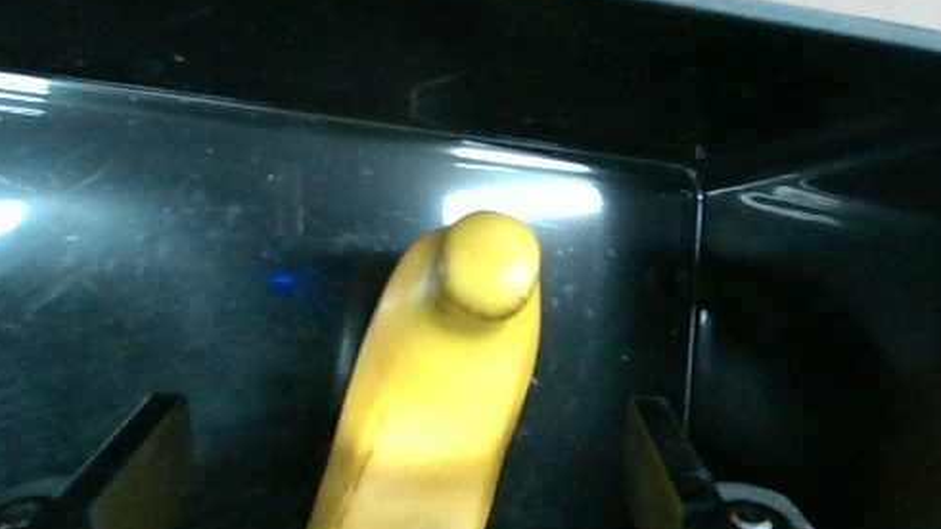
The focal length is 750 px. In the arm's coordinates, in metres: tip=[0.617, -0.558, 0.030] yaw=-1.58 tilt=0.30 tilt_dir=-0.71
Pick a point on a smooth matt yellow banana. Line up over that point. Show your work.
Smooth matt yellow banana: pixel (422, 437)
Going straight down, the gripper lands at: (409, 448)
Error right in the picture ≈ 0.001 m
Error up in the picture ≈ 0.005 m
Picture right, in the arm's axes = (cos(yaw), sin(yaw)) = (cos(-1.58), sin(-1.58)) = (-0.009, -1.000)
Picture up, in the arm's axes = (-sin(yaw), cos(yaw)) = (1.000, -0.009)
Move = error right × picture right + error up × picture up = 0.001 × (-0.009, -1.000) + 0.005 × (1.000, -0.009) = (0.005, -0.001) m
Goal = tip + move = (0.617, -0.558) + (0.005, -0.001) = (0.622, -0.559) m
Distance to move = √(0.005² + (-0.001)²) = 0.005 m
Lined up to begin with (within 0.02 m)? 0.005 < 0.02, so yes
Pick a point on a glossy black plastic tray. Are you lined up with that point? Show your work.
Glossy black plastic tray: pixel (834, 255)
Going straight down, the gripper lands at: (409, 448)
Error right in the picture ≈ 0.097 m
Error up in the picture ≈ 0.041 m
Picture right, in the arm's axes = (cos(yaw), sin(yaw)) = (cos(-1.58), sin(-1.58)) = (-0.009, -1.000)
Picture up, in the arm's axes = (-sin(yaw), cos(yaw)) = (1.000, -0.009)
Move = error right × picture right + error up × picture up = 0.097 × (-0.009, -1.000) + 0.041 × (1.000, -0.009) = (0.040, -0.097) m
Goal = tip + move = (0.617, -0.558) + (0.040, -0.097) = (0.657, -0.655) m
Distance to move = √(0.040² + (-0.097)²) = 0.105 m
Lined up (within 0.02 m)? 0.105 ≥ 0.02, so no
